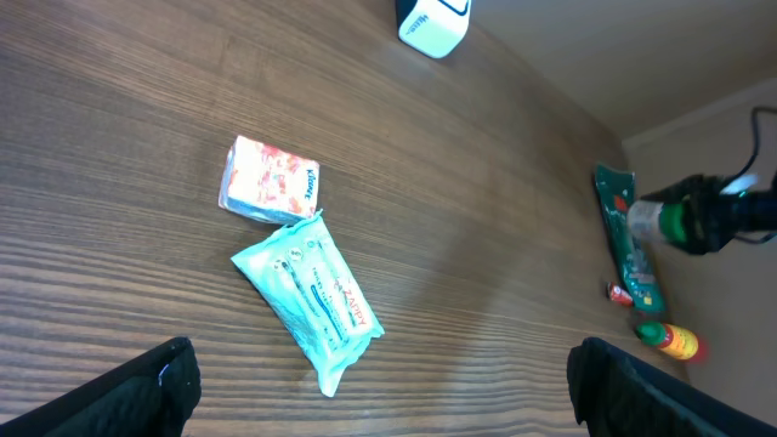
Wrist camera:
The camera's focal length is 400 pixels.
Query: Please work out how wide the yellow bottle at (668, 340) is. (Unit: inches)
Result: 2.0 inches
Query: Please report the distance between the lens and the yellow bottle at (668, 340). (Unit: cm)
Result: 65.5 centimetres
